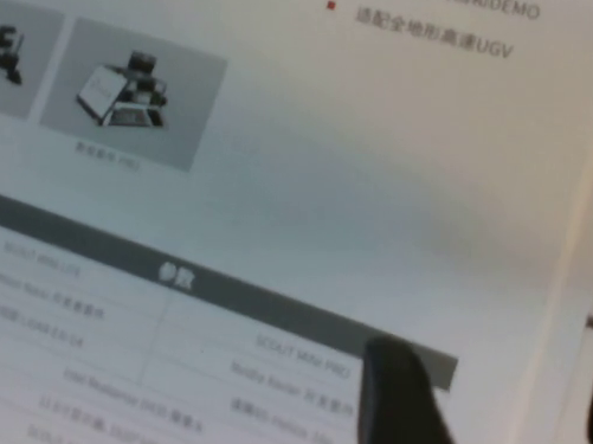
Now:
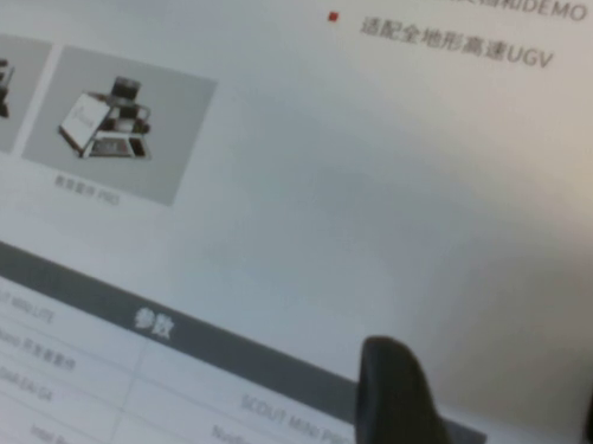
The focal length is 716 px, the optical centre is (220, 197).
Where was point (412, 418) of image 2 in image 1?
on the gripper
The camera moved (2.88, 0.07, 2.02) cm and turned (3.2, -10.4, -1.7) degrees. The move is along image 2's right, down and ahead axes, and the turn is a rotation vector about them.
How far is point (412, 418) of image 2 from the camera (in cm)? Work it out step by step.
In image 1: it moves with the camera, so can't triangulate
Depth by eye ~ 8.7 cm
